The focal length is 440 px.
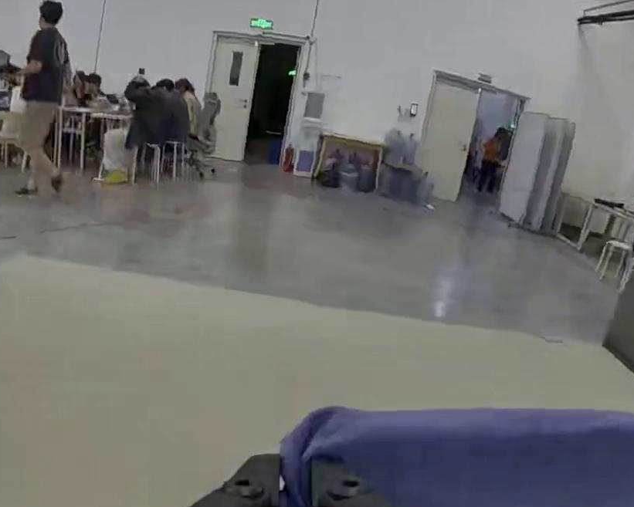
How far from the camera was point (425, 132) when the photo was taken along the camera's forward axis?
6.95m

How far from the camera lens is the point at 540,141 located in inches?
238.66

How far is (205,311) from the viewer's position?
1.08m

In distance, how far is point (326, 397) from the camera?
32.78 inches

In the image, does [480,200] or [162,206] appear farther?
[480,200]

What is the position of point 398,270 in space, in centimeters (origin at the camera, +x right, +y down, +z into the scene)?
(66.5, 13.7, 355.9)

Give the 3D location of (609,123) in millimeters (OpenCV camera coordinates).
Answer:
(5479, -2484, 6862)

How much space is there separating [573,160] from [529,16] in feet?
8.79

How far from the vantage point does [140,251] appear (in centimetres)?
283.3

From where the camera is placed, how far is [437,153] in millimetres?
7075

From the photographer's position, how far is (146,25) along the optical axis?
20.188ft

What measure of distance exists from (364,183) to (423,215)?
113.6cm

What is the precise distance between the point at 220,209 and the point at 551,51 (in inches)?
250.73

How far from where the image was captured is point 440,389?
92.8 cm

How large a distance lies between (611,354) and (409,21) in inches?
258.10

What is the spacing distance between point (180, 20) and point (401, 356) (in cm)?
691.8

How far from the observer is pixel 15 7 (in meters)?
5.73

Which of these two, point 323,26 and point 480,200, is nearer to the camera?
point 323,26

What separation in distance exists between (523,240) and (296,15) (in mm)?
4802

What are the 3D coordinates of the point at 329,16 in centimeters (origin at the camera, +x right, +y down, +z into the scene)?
(22.2, -374.7, 631.4)

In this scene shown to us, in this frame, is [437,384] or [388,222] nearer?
[437,384]

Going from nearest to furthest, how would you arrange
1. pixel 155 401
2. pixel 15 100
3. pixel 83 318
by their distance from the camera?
pixel 155 401 → pixel 83 318 → pixel 15 100

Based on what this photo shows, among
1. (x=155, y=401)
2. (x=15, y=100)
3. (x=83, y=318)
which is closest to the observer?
(x=155, y=401)
